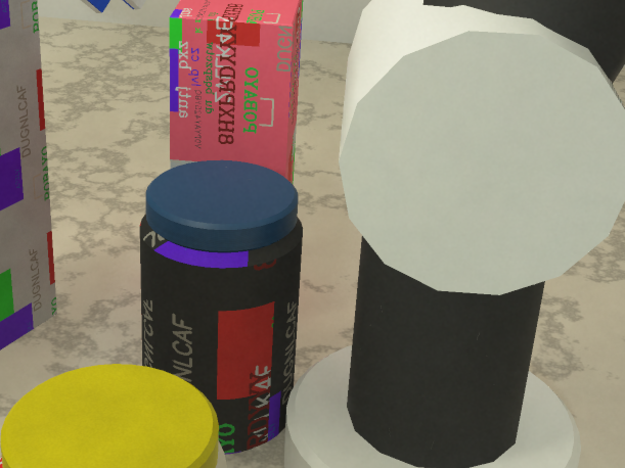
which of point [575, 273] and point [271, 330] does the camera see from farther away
Point [575, 273]
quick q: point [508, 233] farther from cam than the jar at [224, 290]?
No
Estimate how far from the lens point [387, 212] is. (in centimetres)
42.4cm
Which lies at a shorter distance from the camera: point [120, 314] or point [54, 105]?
Point [120, 314]
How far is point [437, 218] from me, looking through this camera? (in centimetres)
42.4cm
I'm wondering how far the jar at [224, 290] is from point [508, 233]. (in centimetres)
14.3cm
